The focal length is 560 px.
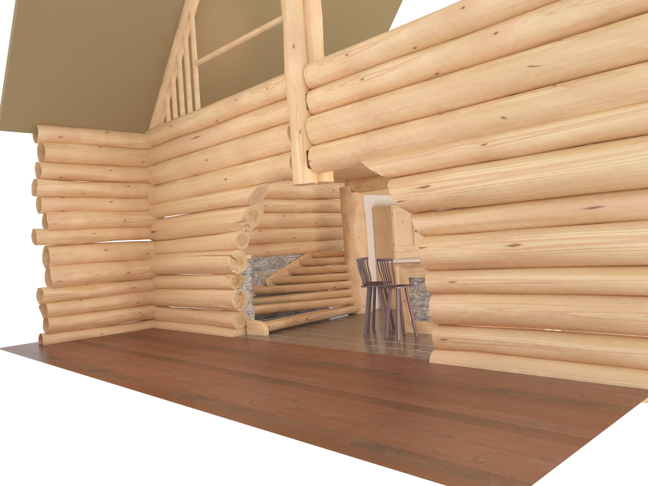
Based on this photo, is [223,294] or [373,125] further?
[223,294]

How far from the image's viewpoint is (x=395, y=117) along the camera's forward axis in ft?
25.1

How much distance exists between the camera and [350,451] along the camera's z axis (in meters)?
4.32

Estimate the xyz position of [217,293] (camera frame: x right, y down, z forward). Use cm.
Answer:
(-205, 98, 1081)

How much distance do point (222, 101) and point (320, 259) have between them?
443 centimetres

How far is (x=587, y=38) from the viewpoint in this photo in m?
5.77

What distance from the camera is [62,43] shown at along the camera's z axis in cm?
1051

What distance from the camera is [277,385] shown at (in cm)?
655

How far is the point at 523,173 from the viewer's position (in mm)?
6240

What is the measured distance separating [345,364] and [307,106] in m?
4.08

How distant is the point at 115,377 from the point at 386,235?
7.27 meters

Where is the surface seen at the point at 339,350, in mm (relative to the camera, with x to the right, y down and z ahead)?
(234, 1620, 8476)

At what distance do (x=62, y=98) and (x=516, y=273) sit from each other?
9347 millimetres

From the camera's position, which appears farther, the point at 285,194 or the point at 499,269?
the point at 285,194

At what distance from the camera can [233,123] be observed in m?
10.3

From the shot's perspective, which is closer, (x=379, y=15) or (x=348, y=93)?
(x=348, y=93)

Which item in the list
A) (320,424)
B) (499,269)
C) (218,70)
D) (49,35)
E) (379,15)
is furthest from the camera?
(379,15)

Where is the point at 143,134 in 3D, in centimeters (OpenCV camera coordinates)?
(-409, -246, 1270)

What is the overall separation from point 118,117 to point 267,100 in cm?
428

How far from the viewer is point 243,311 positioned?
1067cm

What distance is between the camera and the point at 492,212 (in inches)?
264

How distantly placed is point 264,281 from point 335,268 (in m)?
1.64

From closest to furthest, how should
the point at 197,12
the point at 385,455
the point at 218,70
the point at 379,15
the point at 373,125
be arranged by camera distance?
1. the point at 385,455
2. the point at 373,125
3. the point at 197,12
4. the point at 218,70
5. the point at 379,15
